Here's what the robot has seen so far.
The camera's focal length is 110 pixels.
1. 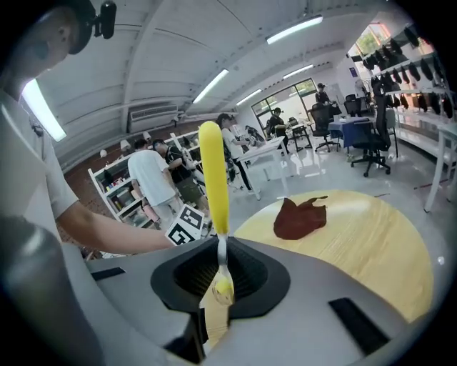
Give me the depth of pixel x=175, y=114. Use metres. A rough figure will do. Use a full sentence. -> In camera coordinates, pixel x=175, y=114 has a depth of 2.5 m.
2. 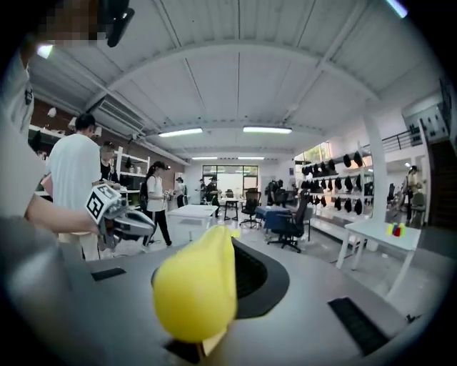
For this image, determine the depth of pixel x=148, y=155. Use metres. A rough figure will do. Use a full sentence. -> Pixel x=148, y=155 has a depth from the camera of 3.2 m.
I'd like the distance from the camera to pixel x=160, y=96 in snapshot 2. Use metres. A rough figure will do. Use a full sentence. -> The distance between the lens and pixel x=160, y=96 in snapshot 2 is 1.6 m.
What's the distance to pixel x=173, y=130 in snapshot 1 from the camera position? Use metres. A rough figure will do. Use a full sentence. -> The distance between the camera and pixel x=173, y=130 in snapshot 1 comes out to 2.9 m.
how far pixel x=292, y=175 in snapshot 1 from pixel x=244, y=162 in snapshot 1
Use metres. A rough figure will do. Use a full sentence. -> From pixel x=292, y=175 in snapshot 1 to pixel x=244, y=162 in snapshot 1 it is 1.1 m.
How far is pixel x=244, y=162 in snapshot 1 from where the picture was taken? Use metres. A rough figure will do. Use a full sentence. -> Pixel x=244, y=162 in snapshot 1 has a depth from the camera of 1.6 m.
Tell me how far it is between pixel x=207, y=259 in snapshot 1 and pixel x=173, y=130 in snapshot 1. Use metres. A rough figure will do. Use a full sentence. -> Pixel x=173, y=130 in snapshot 1 lies at a distance from pixel x=207, y=259 in snapshot 1 of about 3.6 m.
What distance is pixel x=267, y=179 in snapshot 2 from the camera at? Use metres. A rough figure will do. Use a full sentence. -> Pixel x=267, y=179 in snapshot 2 sits 4.9 m from the camera.
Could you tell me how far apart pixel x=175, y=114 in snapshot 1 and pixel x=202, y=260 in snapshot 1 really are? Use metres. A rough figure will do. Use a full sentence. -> Measured point to point, pixel x=175, y=114 in snapshot 1 and pixel x=202, y=260 in snapshot 1 are 3.5 m apart.
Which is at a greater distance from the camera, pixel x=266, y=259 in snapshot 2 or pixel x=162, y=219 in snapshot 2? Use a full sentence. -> Of pixel x=266, y=259 in snapshot 2 and pixel x=162, y=219 in snapshot 2, the camera is farther from pixel x=162, y=219 in snapshot 2.
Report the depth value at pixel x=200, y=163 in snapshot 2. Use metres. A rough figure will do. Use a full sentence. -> The picture puts pixel x=200, y=163 in snapshot 2 at a depth of 4.9 m.
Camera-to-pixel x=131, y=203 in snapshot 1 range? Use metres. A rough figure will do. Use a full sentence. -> Pixel x=131, y=203 in snapshot 1 is at a depth of 1.6 m.
